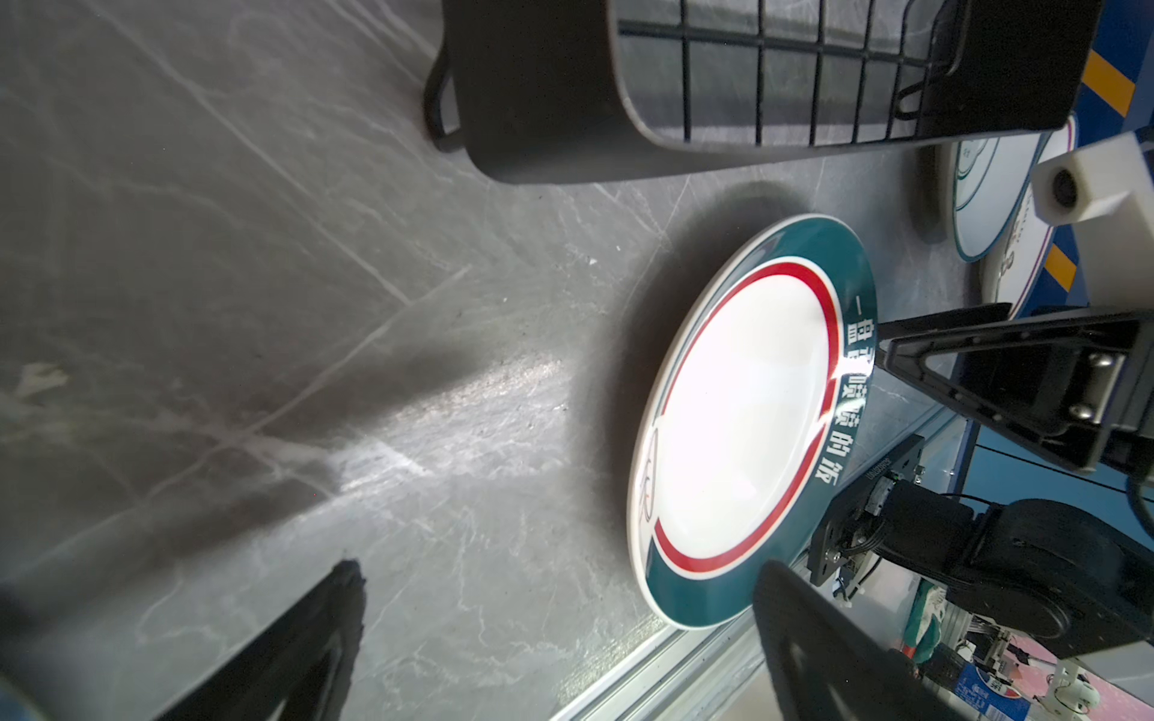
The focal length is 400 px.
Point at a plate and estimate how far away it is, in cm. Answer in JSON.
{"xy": [755, 407], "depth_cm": 21.8}
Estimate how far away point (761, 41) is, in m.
0.16
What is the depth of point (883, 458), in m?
0.38
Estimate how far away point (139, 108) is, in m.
0.08
